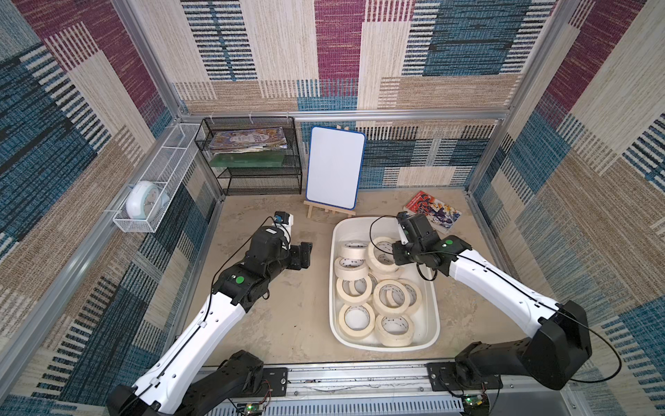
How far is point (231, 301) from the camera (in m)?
0.476
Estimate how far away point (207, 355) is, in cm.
44.3
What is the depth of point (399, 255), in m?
0.745
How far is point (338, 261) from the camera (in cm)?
90.3
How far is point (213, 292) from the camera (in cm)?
48.7
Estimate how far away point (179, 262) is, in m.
0.949
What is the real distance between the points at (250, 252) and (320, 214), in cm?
62.4
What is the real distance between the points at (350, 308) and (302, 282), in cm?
20.0
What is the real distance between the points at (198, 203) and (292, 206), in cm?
38.5
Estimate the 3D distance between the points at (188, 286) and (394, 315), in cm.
76.7
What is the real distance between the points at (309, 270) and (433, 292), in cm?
42.2
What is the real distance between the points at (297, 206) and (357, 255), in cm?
43.3
